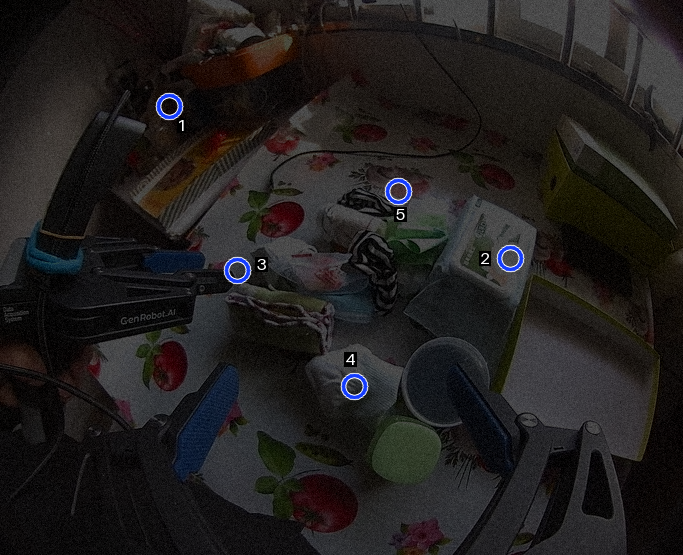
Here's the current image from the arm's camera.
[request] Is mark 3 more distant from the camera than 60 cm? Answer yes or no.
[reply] No.
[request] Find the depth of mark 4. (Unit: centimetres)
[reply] 20.8 cm.
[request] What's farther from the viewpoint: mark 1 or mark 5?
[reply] Mark 1.
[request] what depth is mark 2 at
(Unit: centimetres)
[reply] 20.8 cm.
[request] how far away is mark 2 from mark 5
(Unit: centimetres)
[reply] 19.7 cm.
